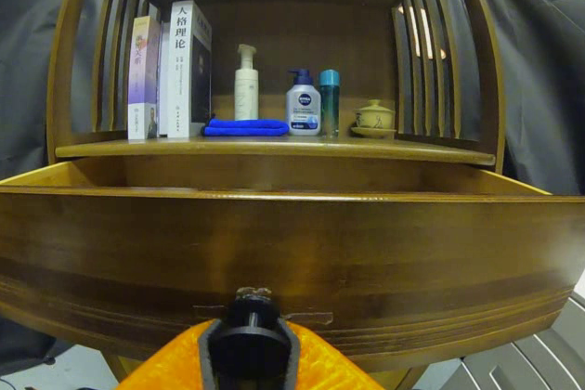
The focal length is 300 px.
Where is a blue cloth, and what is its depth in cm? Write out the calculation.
Position in the image: (223, 127)
Endpoints: (205, 127), (287, 127)
Apparent size = 287 − 205 = 82 px
Physical size ≈ 12.9 cm
Depth = focal length × physical size ÷ apparent size = 300 × 12.9 ÷ 82 = 47.2 cm
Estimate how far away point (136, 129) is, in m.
0.429
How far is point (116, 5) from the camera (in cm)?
39.2
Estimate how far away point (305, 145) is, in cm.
28.9
